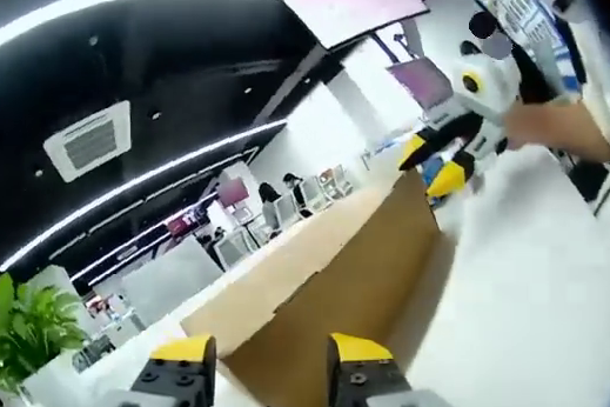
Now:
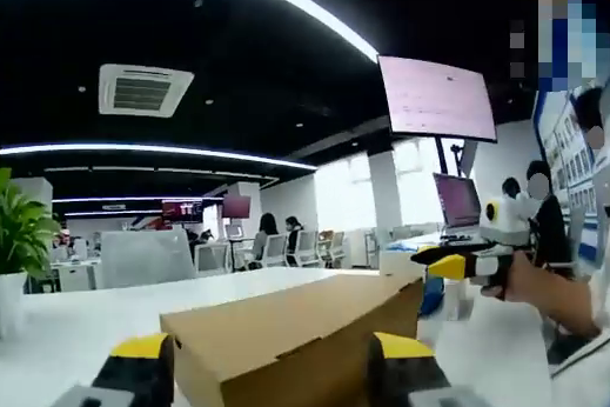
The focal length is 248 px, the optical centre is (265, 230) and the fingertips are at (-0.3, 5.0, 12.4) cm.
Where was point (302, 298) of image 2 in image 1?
[300, 241]
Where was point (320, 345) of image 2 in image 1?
[322, 277]
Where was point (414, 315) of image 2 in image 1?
[426, 208]
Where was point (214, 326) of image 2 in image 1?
[221, 308]
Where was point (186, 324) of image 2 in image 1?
[203, 319]
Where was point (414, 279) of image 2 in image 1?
[401, 173]
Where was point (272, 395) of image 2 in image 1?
[294, 351]
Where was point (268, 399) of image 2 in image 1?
[292, 357]
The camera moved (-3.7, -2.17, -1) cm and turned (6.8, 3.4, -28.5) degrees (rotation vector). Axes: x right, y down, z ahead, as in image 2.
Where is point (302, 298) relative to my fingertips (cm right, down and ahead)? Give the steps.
Same point in image 1: (300, 241)
Lens distortion: small
Corrected for the turn = (300, 241) rotated by (-6.8, -3.4, 28.5) degrees = (269, 281)
Shift in x = 269 - 302 = -33 px
Pixels from centre = 269 - 265 = 4 px
Depth = (focal length * move right - pixels from centre * move ahead) / shift = (248 * (-3.7) - 4 * (-1)) / (-33) = (-917.6 - (-4)) / (-33) = -913.6 / (-33) = 27.7 cm
Right of the camera ~ 4.2 cm
Down from the camera ~ 7.8 cm
From the fingertips = (right, down, depth) - fingertips = (4.2, 7.8, 27.7) - (-0.3, 5.0, 12.4) = (4.5, 2.8, 15.3) cm
Between the fingers? no
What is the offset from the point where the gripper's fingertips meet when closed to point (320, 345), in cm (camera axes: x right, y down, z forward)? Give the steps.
Same point in image 1: (322, 277)
Lens distortion: too large to triangulate
Depth by eye ~ 16.1 cm
Right of the camera ~ 3.9 cm
Down from the camera ~ 8.2 cm
From the fingertips = (right, down, depth) - fingertips = (3.9, 8.2, 16.1) - (-0.3, 5.0, 12.4) = (4.2, 3.2, 3.7) cm
Between the fingers? no
